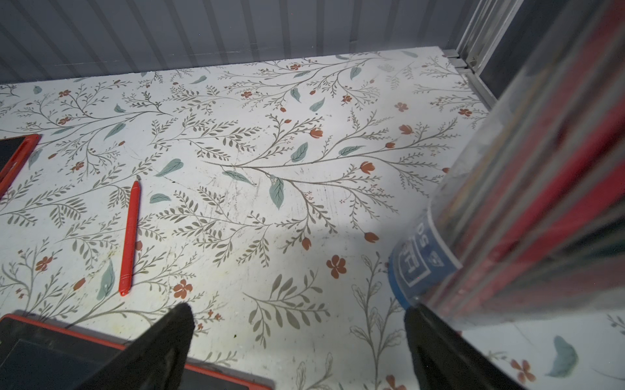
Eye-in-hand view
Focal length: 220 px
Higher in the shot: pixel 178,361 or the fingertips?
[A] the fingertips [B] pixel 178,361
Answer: A
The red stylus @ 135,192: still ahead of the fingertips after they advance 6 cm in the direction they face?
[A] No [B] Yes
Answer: B
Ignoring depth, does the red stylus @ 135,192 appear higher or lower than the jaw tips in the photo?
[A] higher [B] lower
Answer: A
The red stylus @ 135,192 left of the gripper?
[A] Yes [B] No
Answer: A
